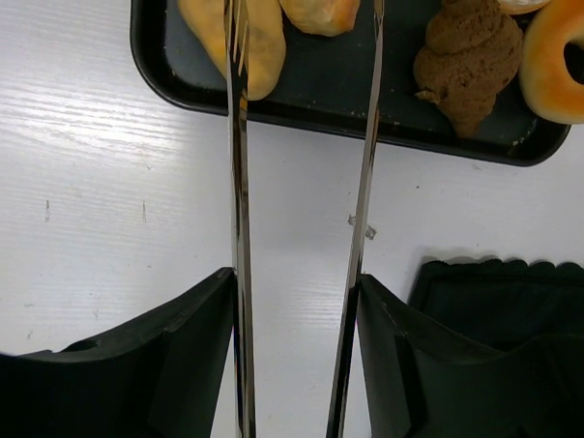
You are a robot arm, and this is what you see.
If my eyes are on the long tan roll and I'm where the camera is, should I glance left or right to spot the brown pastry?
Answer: right
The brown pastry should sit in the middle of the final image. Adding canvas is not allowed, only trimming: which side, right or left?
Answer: left
